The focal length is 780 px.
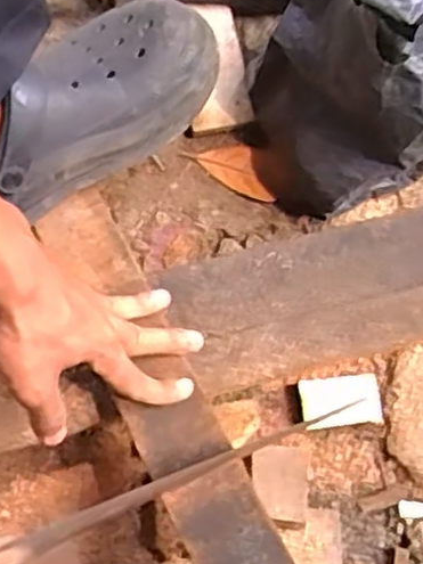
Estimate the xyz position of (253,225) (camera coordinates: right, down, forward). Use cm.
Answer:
(3.6, -5.0, 66.8)

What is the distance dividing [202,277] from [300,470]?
0.164 meters

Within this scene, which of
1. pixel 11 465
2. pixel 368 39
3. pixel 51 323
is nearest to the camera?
pixel 51 323

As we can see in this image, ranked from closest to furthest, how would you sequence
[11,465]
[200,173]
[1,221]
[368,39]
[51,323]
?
[1,221], [51,323], [368,39], [11,465], [200,173]

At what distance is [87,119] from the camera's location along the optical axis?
0.528 metres

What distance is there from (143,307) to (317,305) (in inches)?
5.52

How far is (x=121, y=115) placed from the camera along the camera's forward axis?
1.745 feet

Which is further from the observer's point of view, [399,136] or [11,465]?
[11,465]

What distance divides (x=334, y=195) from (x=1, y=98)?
0.857ft

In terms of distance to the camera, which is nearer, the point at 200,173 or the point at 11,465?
the point at 11,465

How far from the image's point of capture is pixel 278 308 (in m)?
0.597

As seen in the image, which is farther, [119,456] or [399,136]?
[119,456]

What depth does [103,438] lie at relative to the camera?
61.3cm

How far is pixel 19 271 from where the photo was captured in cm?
39.5

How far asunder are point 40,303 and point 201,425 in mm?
152

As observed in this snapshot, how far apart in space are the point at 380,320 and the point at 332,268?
0.184 ft

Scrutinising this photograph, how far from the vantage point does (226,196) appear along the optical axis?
669mm

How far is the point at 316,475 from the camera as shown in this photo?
0.623 metres

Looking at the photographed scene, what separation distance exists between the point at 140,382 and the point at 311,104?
0.258m

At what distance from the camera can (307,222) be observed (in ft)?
2.172

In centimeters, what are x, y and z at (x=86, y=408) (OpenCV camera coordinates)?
(-9.0, 8.9, 56.1)

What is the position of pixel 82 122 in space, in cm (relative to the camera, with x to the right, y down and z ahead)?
(-8.9, -11.1, 52.8)

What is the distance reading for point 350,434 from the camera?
2.063ft
